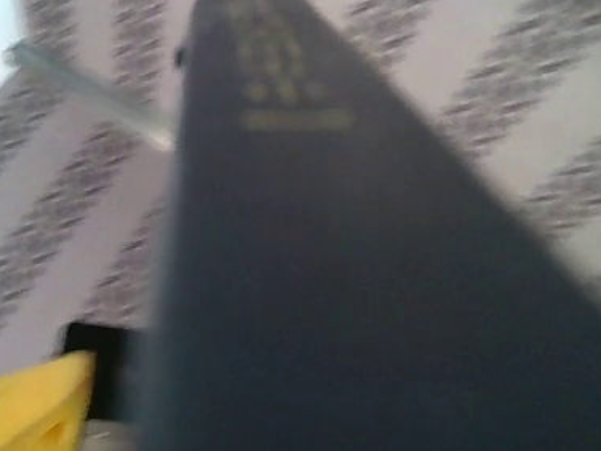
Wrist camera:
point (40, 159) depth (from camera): 85.2 centimetres
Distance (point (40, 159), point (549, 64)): 64.3 centimetres
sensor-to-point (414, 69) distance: 66.7 centimetres
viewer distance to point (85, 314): 78.1 centimetres
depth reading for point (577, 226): 74.6 centimetres
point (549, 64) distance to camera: 60.1 centimetres
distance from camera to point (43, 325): 75.9 centimetres
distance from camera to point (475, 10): 58.7 centimetres
